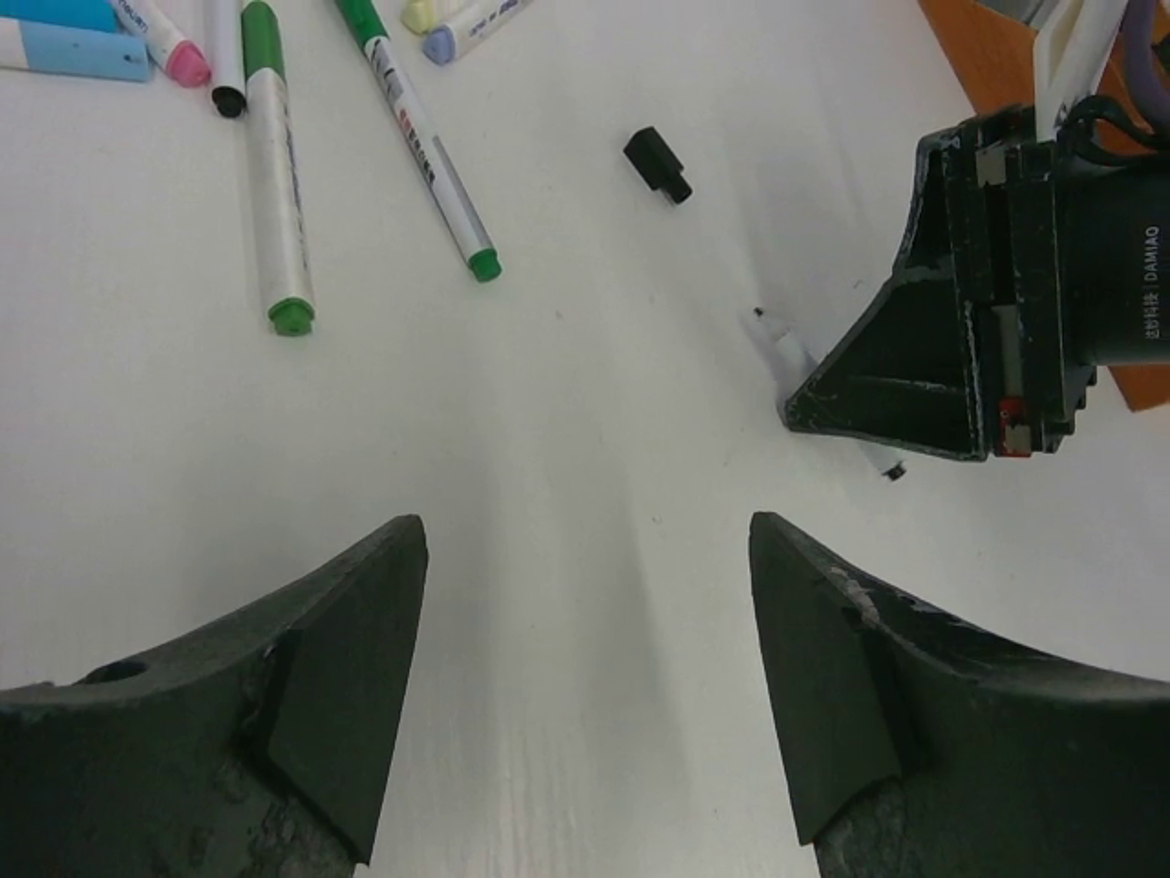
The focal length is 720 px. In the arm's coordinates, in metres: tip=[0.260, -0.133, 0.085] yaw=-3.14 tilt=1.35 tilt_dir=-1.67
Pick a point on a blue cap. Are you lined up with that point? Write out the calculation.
Blue cap: pixel (441, 41)
Spot straight below the gripper: (480, 601)
Gap right in the picture ≈ -0.035 m
Gap up in the picture ≈ 0.205 m
Picture right, in the arm's axes = (cos(yaw), sin(yaw)) = (cos(-3.14), sin(-3.14)) = (-1.000, -0.002)
Picture up, in the arm's axes = (-sin(yaw), cos(yaw)) = (0.002, -1.000)
Move = gap right × picture right + gap up × picture up = -0.035 × (-1.000, -0.002) + 0.205 × (0.002, -1.000) = (0.035, -0.205) m
Goal = tip + move = (0.260, -0.133) + (0.035, -0.205) = (0.295, -0.338) m
Distance to move = √(0.035² + (-0.205)²) = 0.208 m
Lined up (within 0.02 m)? 0.208 ≥ 0.02, so no
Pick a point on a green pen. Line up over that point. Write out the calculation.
Green pen: pixel (368, 28)
Spot straight below the gripper: (480, 601)
Gap right in the picture ≈ -0.061 m
Gap up in the picture ≈ 0.197 m
Picture right, in the arm's axes = (cos(yaw), sin(yaw)) = (cos(-3.14), sin(-3.14)) = (-1.000, -0.002)
Picture up, in the arm's axes = (-sin(yaw), cos(yaw)) = (0.002, -1.000)
Move = gap right × picture right + gap up × picture up = -0.061 × (-1.000, -0.002) + 0.197 × (0.002, -1.000) = (0.061, -0.197) m
Goal = tip + move = (0.260, -0.133) + (0.061, -0.197) = (0.321, -0.330) m
Distance to move = √(0.061² + (-0.197)²) = 0.206 m
Lined up already (within 0.02 m)? 0.206 ≥ 0.02, so no
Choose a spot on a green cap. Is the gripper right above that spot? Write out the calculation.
Green cap: pixel (289, 315)
Spot straight below the gripper: (480, 601)
Gap right in the picture ≈ -0.066 m
Gap up in the picture ≈ 0.074 m
Picture right, in the arm's axes = (cos(yaw), sin(yaw)) = (cos(-3.14), sin(-3.14)) = (-1.000, -0.002)
Picture up, in the arm's axes = (-sin(yaw), cos(yaw)) = (0.002, -1.000)
Move = gap right × picture right + gap up × picture up = -0.066 × (-1.000, -0.002) + 0.074 × (0.002, -1.000) = (0.066, -0.074) m
Goal = tip + move = (0.260, -0.133) + (0.066, -0.074) = (0.326, -0.207) m
Distance to move = √(0.066² + (-0.074)²) = 0.099 m
Lined up (within 0.02 m)? 0.099 ≥ 0.02, so no
